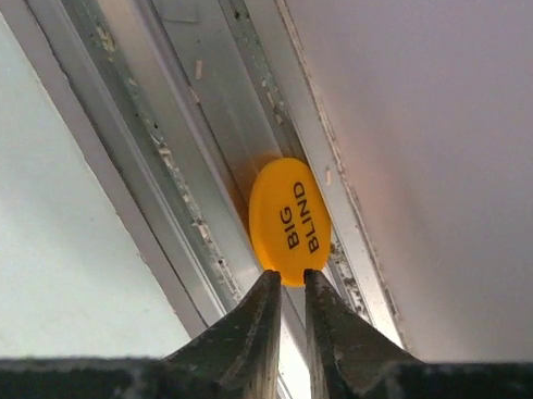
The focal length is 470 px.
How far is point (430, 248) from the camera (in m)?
0.20
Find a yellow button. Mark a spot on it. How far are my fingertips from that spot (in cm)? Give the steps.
Where the fingertips would meet: at (291, 279), depth ≈ 14.9 cm
Yellow button: at (287, 219), depth ≈ 16.8 cm
Ahead = object depth − fingertip depth = 16.8 − 14.9 = 1.9 cm
Right of the fingertips ≈ -0.1 cm
Down from the fingertips ≈ -2.0 cm
Distance = √(ahead² + right² + down²) = √(1.9² + (-0.1)² + (-2.0)²) = 2.8 cm
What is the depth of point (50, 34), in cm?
13.0
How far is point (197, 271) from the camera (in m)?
0.16
